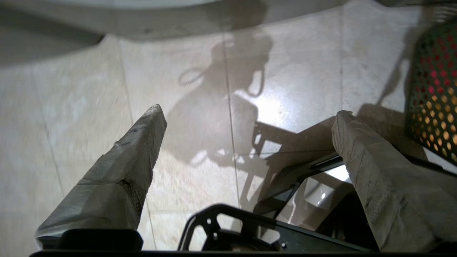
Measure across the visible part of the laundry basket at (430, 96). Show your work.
Actual size ≈ 31.2 cm
Edge pixels: (430, 27), (430, 150)
Size in the image = 150 - 27 = 123 px
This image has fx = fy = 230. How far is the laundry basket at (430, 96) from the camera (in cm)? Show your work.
Depth = focal length × actual size / size in the image = 230 × 31.2 / 123 = 58.3 cm
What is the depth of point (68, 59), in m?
0.756
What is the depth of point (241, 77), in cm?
72.6
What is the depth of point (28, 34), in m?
0.513
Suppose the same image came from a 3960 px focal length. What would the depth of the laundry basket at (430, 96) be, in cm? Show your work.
Depth = focal length × actual size / size in the image = 3960 × 31.2 / 123 = 1004.5 cm
